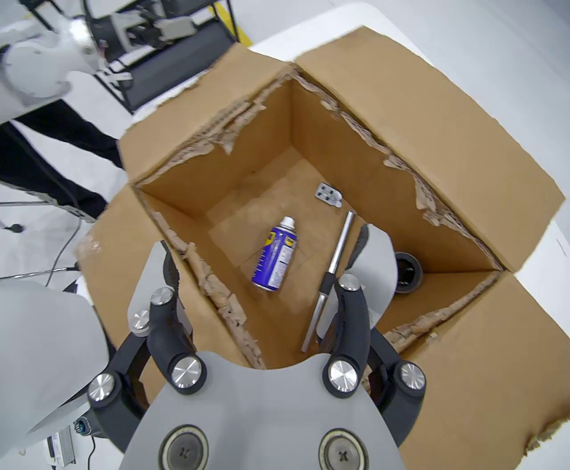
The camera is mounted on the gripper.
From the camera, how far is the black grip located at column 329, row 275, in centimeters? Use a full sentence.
Looking through the camera, the black grip located at column 329, row 275 is about 32.8 cm away.
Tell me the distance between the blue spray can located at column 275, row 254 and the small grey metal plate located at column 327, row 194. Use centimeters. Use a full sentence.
The blue spray can located at column 275, row 254 and the small grey metal plate located at column 327, row 194 sit about 13.2 cm from each other.
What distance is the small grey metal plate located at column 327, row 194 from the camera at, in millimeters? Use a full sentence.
The distance from the camera to the small grey metal plate located at column 327, row 194 is 349 mm.
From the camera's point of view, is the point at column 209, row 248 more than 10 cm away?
yep
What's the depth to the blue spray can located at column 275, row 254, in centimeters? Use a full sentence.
The blue spray can located at column 275, row 254 is at a depth of 31.6 cm.
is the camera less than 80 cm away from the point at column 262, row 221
yep
